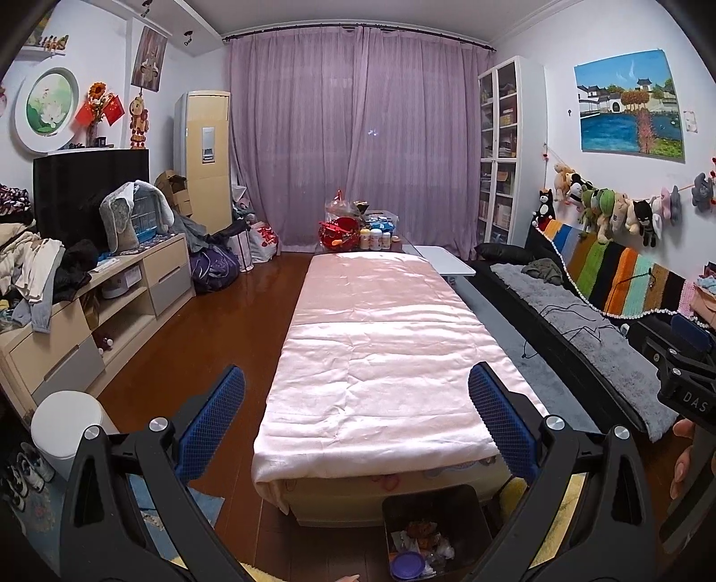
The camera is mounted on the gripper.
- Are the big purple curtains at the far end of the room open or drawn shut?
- Drawn shut
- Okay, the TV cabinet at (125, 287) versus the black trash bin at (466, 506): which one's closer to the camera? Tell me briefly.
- The black trash bin, by the look of it.
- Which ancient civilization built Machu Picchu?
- The Inca
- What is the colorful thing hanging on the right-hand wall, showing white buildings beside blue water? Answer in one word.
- Painting
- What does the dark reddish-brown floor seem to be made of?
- It seems to be made of wood or wood-look boards.
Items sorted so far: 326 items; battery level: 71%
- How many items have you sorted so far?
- 326 items
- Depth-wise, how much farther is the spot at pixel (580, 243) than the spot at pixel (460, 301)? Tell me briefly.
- By about 51.1 cm.
